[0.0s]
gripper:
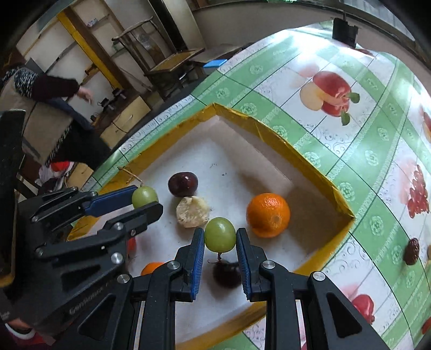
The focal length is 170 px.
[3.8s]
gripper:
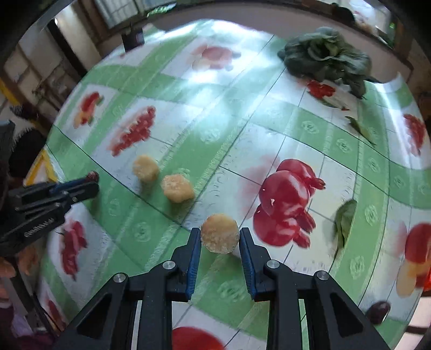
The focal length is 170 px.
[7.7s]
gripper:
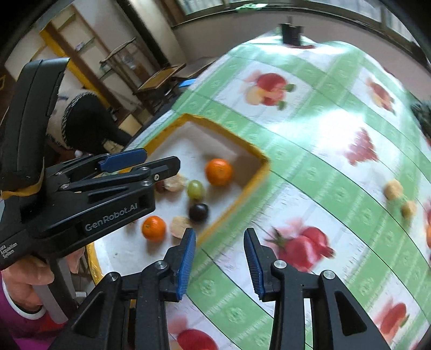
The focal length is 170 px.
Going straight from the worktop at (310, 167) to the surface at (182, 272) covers 0.202 metres.
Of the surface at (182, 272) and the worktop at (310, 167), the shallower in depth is the surface at (182, 272).
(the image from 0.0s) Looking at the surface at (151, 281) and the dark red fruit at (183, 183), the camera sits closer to the surface at (151, 281).
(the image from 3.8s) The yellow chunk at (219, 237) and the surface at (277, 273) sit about 0.051 metres from each other.
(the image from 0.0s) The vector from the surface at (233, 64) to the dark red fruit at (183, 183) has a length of 0.211 metres.
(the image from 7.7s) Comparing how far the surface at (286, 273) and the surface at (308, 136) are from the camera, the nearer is the surface at (286, 273).
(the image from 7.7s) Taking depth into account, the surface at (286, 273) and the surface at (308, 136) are 0.220 metres apart.
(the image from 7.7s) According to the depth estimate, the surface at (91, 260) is 0.208 metres from the camera.
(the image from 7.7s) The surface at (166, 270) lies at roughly 0.071 metres from the camera.
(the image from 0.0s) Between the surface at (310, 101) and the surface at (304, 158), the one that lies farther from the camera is the surface at (310, 101).
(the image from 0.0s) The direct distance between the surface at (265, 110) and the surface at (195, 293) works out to 0.201 metres.
